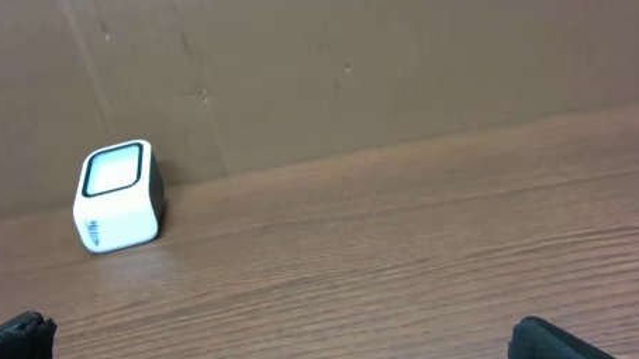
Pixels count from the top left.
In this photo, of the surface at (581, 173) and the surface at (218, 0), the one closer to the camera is the surface at (581, 173).
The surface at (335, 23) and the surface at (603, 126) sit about 34.6 centimeters from each other.
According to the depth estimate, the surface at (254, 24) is 56.5 centimeters from the camera.
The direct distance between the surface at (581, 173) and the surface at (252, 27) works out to 40.6 centimeters.
